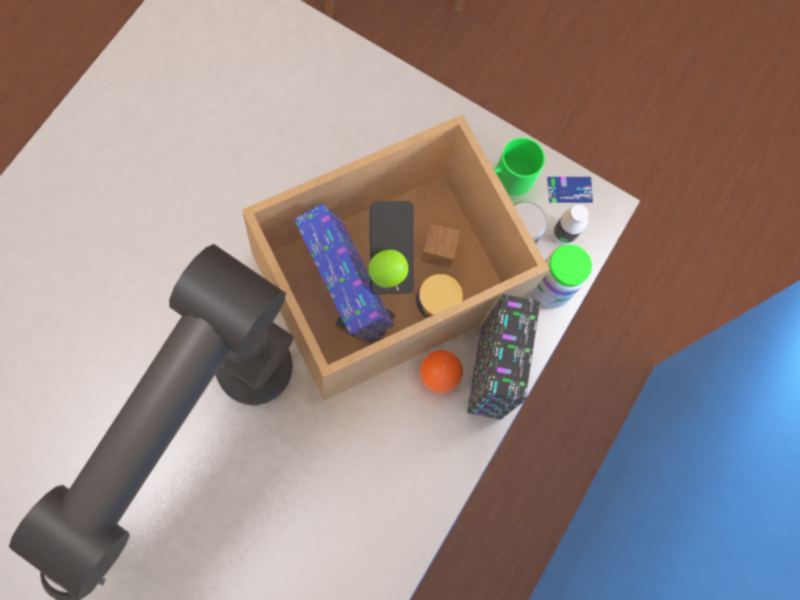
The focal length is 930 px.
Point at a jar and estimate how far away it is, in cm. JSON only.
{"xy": [563, 275], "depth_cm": 157.2}
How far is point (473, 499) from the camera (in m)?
2.358
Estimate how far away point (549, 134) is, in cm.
265.0
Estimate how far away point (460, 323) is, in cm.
156.5
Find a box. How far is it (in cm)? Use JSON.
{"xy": [504, 357], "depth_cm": 146.1}
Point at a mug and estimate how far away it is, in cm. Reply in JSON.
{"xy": [521, 163], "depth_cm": 177.9}
